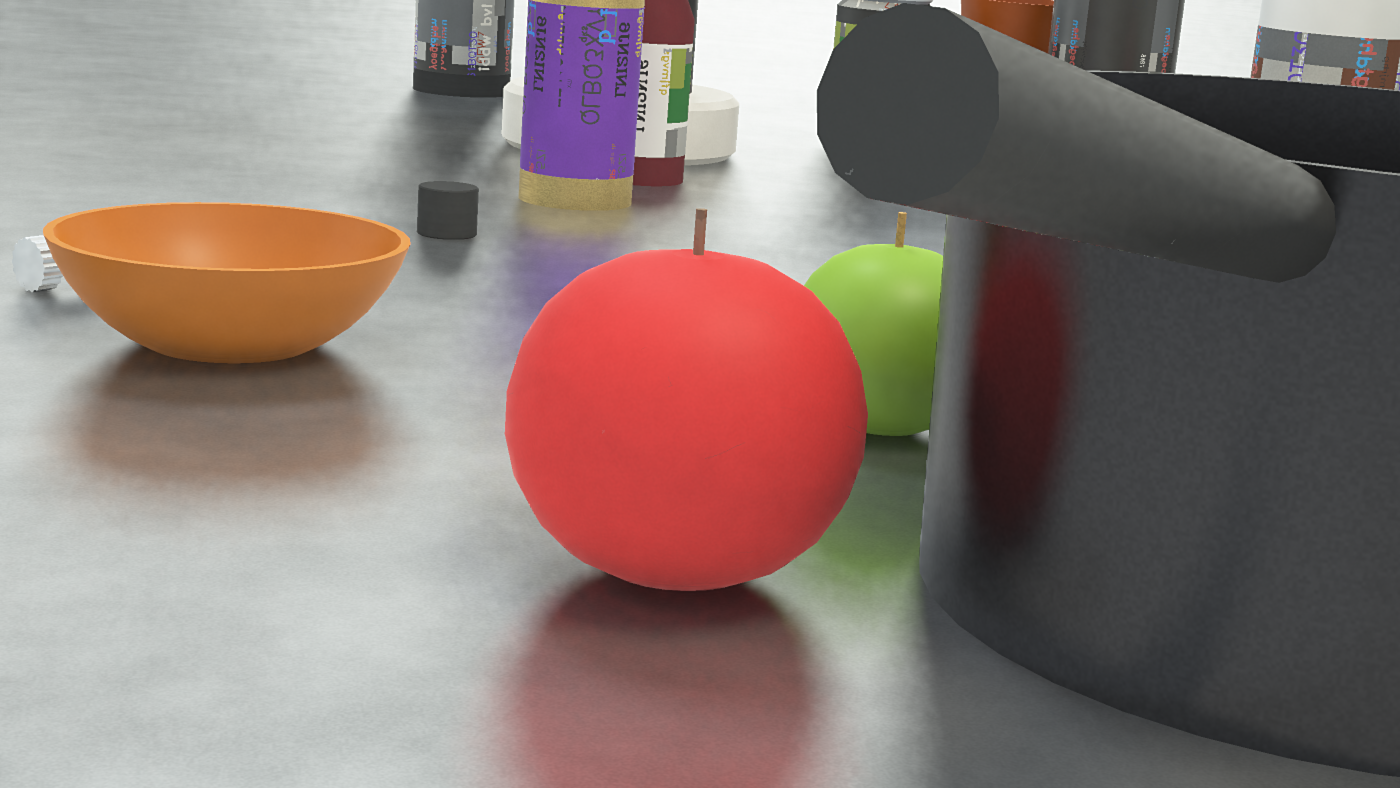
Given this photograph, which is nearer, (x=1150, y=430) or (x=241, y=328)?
(x=1150, y=430)

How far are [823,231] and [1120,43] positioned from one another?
1.015 feet

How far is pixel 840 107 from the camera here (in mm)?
216

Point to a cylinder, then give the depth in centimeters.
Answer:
(447,210), 82.8 centimeters

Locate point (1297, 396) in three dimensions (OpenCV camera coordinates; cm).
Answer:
(11.1, 0.0, 36.4)

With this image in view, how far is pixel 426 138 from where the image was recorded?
3.688 feet

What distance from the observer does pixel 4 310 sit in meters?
0.653

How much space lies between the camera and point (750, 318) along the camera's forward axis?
1.358 feet

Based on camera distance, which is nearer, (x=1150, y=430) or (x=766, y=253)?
(x=1150, y=430)

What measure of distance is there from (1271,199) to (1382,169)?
0.243m

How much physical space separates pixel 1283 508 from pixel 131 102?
37.42 inches

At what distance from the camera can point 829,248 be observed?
0.878m

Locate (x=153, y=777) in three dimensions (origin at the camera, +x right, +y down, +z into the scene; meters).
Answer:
(-0.095, 0.066, 0.338)

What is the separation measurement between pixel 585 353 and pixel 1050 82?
0.203 m

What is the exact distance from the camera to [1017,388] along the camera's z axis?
408 mm

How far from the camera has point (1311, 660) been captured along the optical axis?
1.227 ft

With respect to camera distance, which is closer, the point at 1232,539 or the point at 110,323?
the point at 1232,539

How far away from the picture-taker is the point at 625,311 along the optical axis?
0.415 metres
